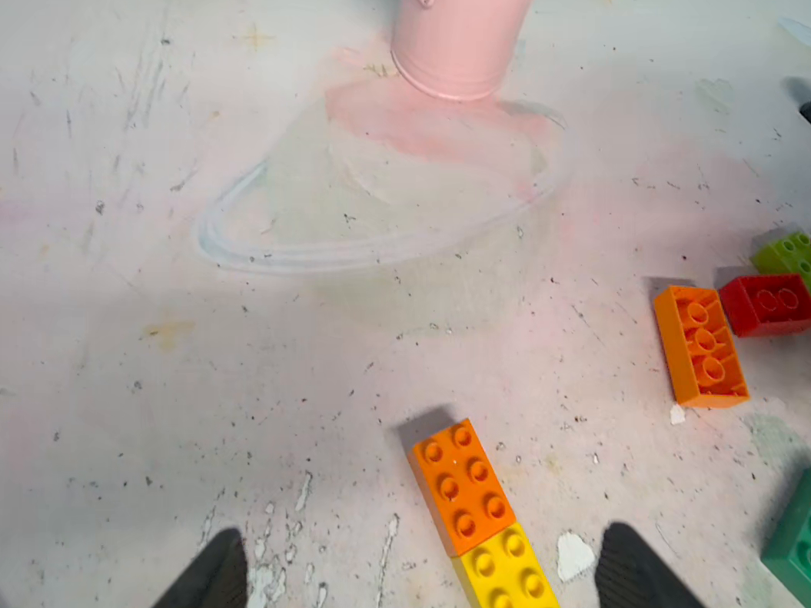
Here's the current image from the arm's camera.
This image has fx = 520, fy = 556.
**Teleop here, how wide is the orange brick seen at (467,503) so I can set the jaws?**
about 3.4cm

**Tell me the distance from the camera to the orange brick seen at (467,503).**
about 24.0cm

